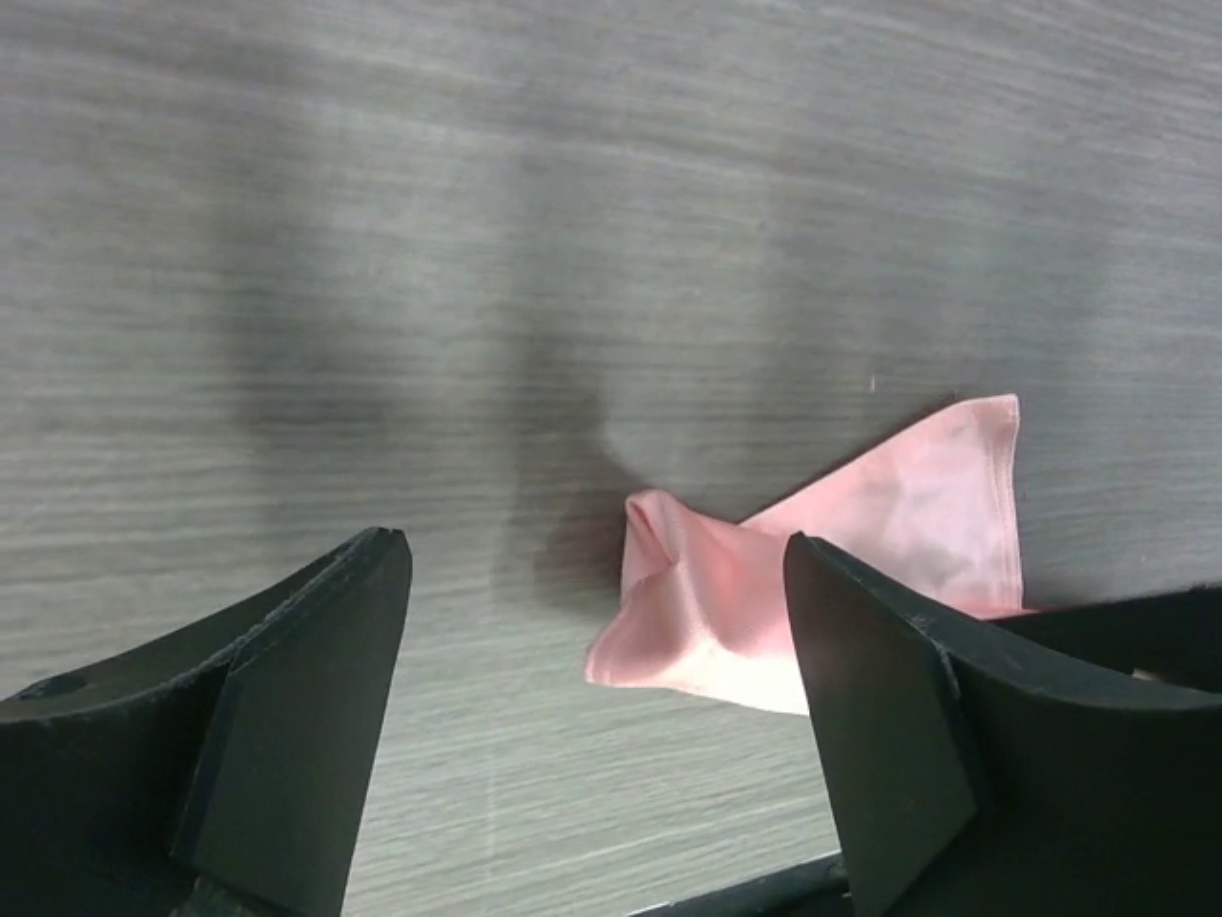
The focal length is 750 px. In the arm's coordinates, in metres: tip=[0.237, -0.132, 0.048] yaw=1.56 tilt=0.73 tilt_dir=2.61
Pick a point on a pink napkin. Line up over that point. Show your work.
Pink napkin: at (923, 507)
Going straight down, the gripper lands at: (534, 501)
Gap right in the picture ≈ 0.130 m
Gap up in the picture ≈ -0.020 m
Picture right, in the arm's axes = (cos(yaw), sin(yaw)) = (cos(1.56), sin(1.56)) = (0.011, 1.000)
Picture up, in the arm's axes = (-sin(yaw), cos(yaw)) = (-1.000, 0.011)
Move = gap right × picture right + gap up × picture up = 0.130 × (0.011, 1.000) + (-0.020) × (-1.000, 0.011) = (0.021, 0.130) m
Goal = tip + move = (0.237, -0.132) + (0.021, 0.130) = (0.258, -0.002) m
Distance to move = √(0.021² + 0.130²) = 0.132 m
Already lined up (within 0.02 m)? 0.132 ≥ 0.02, so no
